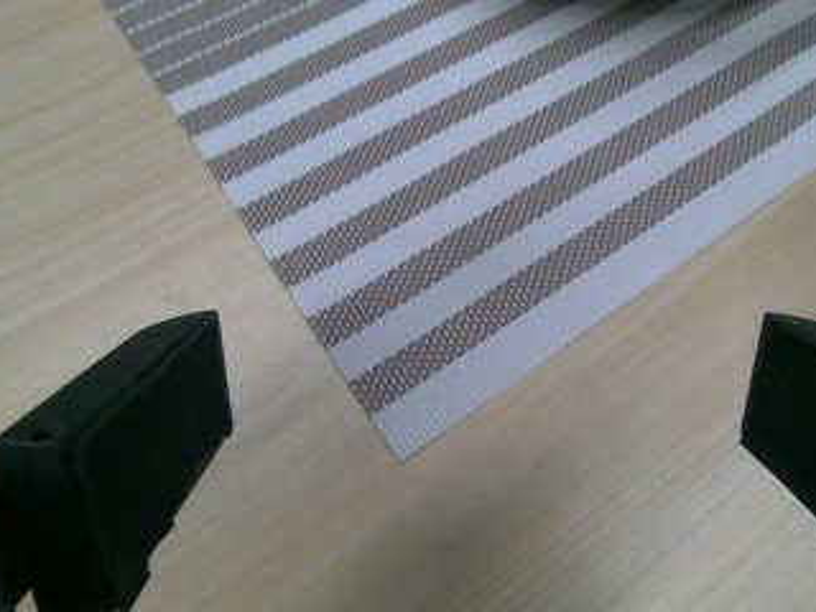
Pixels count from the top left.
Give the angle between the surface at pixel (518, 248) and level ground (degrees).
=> 0
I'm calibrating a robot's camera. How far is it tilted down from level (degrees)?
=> 67
